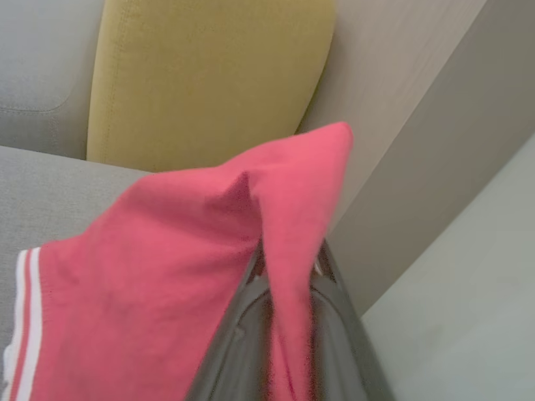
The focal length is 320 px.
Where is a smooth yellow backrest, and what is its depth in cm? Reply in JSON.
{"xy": [217, 28], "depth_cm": 39.9}
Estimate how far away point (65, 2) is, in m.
0.820
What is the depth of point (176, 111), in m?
0.449
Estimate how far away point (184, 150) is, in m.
0.492
